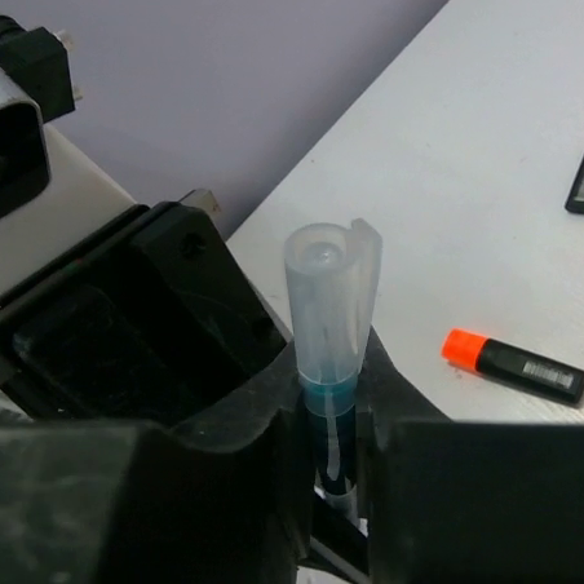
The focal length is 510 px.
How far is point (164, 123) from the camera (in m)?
0.611
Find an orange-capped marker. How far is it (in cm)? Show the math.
Position in the image: (513, 363)
Endpoints: (508, 384), (520, 348)
Apparent size = √((520 − 508)² + (384 − 348)²) = 38 px
Physical size ≈ 2.6 cm
Distance = focal length × physical size ÷ apparent size = 510 × 2.6 ÷ 38 = 34.9 cm
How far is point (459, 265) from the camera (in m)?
0.444
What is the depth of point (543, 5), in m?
0.568
